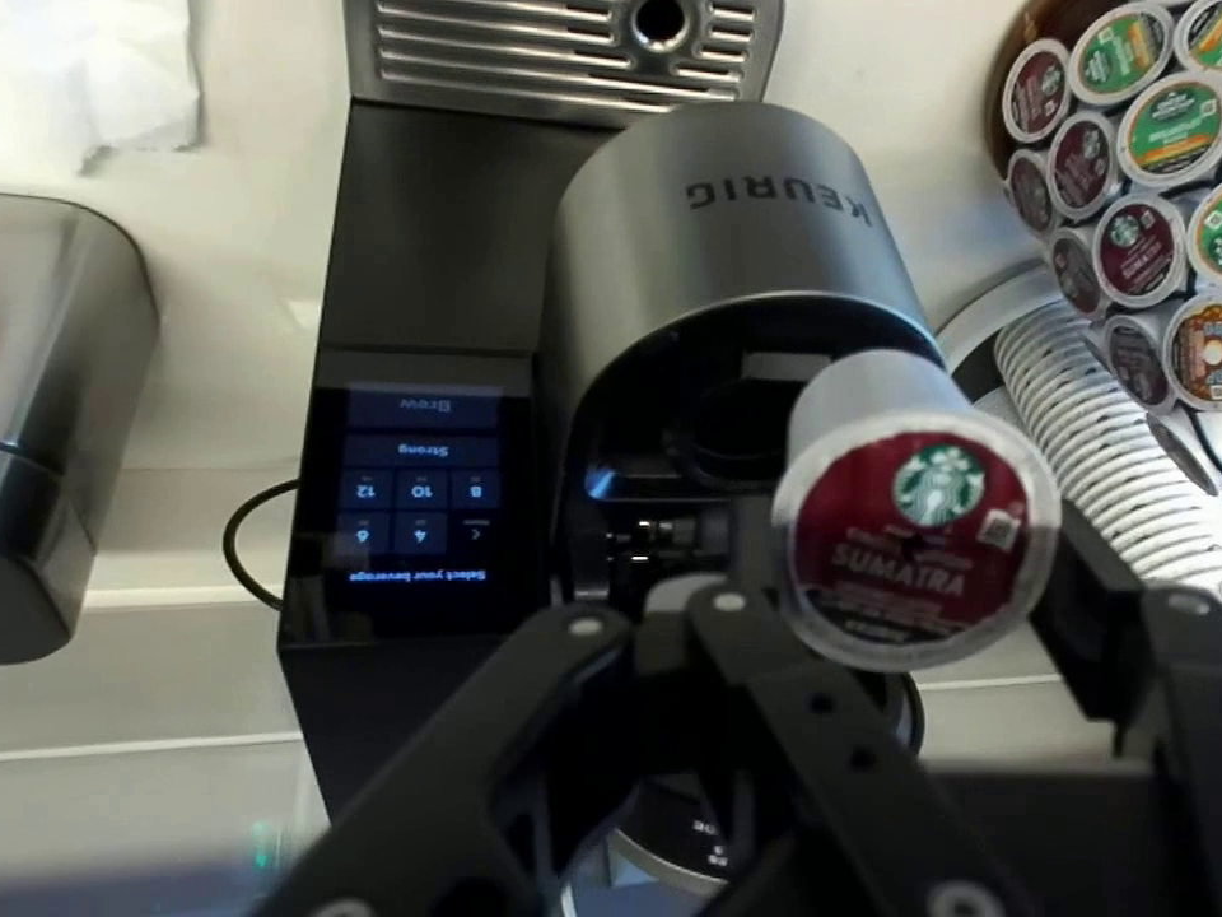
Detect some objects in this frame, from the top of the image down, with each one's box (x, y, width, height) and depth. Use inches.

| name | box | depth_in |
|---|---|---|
| coffee pod | [1068, 3, 106, 105] | 17.5 |
| coffee pod | [1002, 38, 70, 106] | 19.5 |
| coffee pod | [1046, 110, 75, 112] | 18.1 |
| coffee pod | [1006, 149, 53, 89] | 20.1 |
| coffee pod | [1092, 194, 96, 114] | 16.6 |
| coffee pod | [1048, 227, 61, 90] | 18.6 |
| coffee pod | [1101, 307, 76, 106] | 17.3 |
| coffee pod | [771, 350, 289, 321] | 5.8 |

